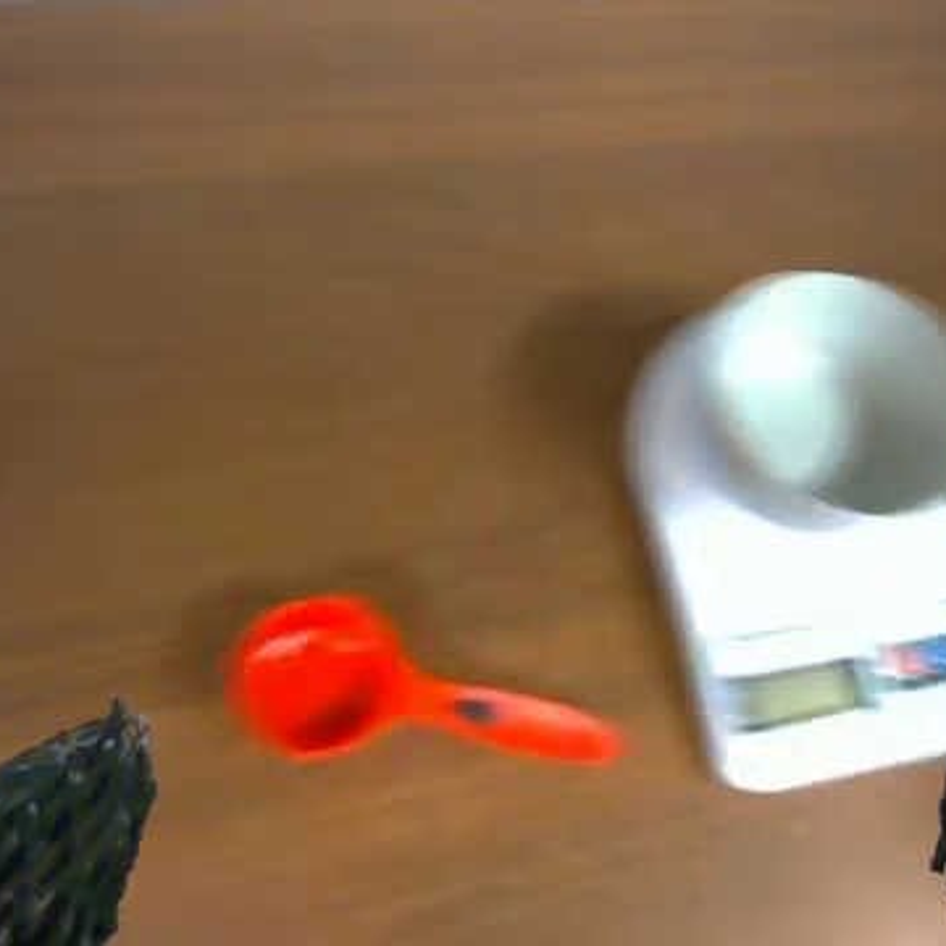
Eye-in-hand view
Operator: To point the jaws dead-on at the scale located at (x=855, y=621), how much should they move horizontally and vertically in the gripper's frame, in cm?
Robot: Right 13.0 centimeters and down 15.1 centimeters.
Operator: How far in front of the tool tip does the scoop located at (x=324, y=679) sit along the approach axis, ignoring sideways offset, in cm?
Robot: Around 18.8 centimeters.
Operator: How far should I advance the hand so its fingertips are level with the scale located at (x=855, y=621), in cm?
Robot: Around 23.8 centimeters.
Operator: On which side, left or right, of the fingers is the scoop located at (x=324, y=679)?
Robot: Left.
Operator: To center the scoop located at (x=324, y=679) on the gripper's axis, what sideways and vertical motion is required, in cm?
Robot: Left 9.0 centimeters and down 14.2 centimeters.
